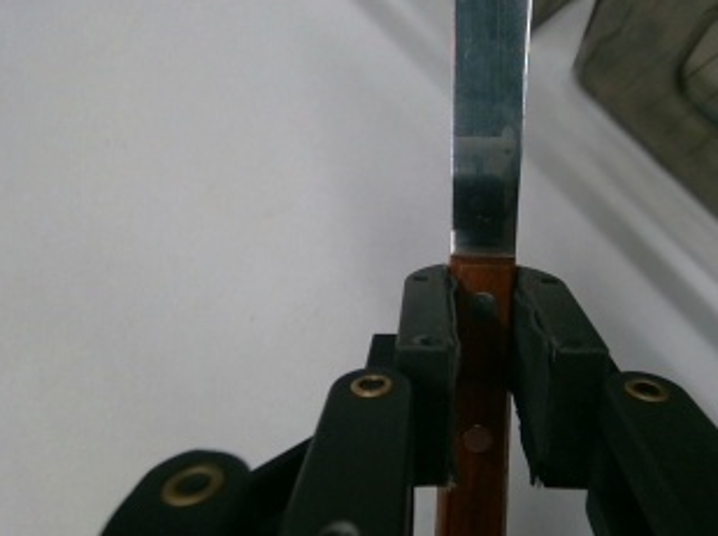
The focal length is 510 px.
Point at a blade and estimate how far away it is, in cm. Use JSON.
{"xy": [496, 66], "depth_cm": 8.3}
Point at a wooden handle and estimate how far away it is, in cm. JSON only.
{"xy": [468, 502], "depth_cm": 9.1}
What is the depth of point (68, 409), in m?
0.15
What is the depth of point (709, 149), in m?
0.14
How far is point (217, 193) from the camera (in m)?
0.17
